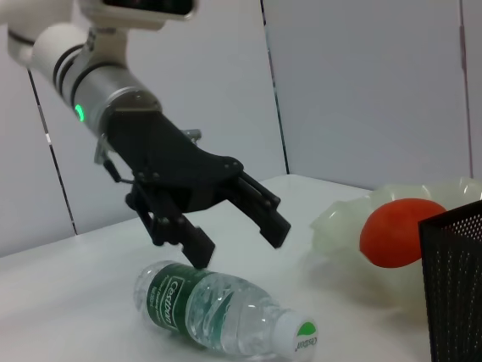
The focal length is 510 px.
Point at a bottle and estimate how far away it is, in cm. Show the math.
Position in the image: (219, 309)
Edge pixels: (214, 352), (237, 277)
Size in the image = sqrt((237 - 214)^2 + (352 - 277)^2) = 78 px
Real size: about 6.1 cm
Distance = focal length * real size / size in the image = 510 * 6.1 / 78 = 39.9 cm
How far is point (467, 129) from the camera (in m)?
0.591
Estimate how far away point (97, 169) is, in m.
0.861
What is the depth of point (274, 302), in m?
0.392
